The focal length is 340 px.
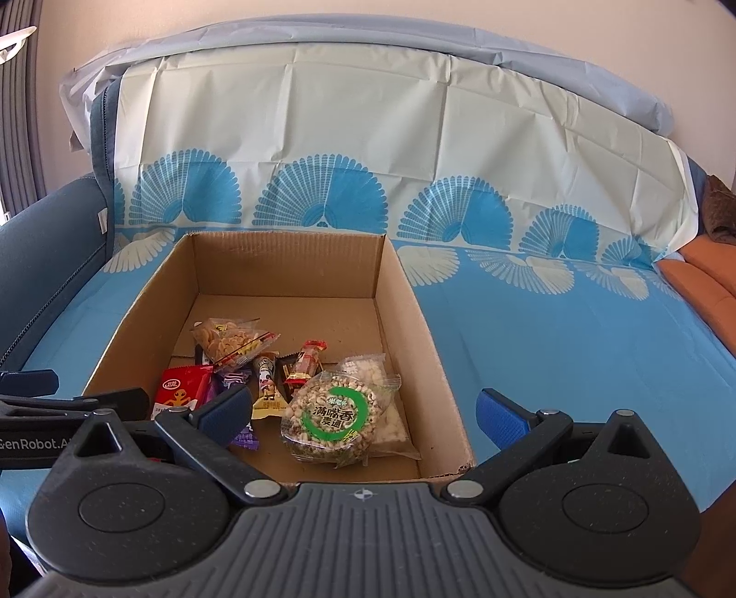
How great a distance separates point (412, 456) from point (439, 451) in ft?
0.169

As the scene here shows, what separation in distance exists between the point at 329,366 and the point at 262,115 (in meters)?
0.519

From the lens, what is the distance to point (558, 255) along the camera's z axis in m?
0.777

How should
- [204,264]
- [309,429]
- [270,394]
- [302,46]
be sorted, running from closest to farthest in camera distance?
[309,429], [270,394], [204,264], [302,46]

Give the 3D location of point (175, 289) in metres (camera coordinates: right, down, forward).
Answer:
(-0.242, -0.025, 0.396)

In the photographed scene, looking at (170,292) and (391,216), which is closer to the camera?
(170,292)

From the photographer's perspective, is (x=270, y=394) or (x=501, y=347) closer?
(x=270, y=394)

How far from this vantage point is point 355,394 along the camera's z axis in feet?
0.949

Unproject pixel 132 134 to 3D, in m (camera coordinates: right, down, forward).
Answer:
(-0.500, -0.376, 0.547)

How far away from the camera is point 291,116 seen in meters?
0.597

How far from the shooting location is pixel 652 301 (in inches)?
25.80

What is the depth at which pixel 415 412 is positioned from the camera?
302 millimetres

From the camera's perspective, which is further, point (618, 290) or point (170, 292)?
point (618, 290)

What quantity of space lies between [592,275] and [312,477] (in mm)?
790

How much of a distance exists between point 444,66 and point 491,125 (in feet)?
0.549

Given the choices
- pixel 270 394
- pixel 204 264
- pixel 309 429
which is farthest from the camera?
pixel 204 264

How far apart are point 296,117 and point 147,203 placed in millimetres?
356

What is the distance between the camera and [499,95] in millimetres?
614

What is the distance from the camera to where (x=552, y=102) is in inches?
24.60

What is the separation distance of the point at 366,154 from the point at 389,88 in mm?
153

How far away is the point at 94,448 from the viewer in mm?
66

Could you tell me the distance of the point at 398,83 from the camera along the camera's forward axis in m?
0.592

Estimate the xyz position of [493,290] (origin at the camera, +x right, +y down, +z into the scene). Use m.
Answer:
(0.242, -0.032, 0.610)
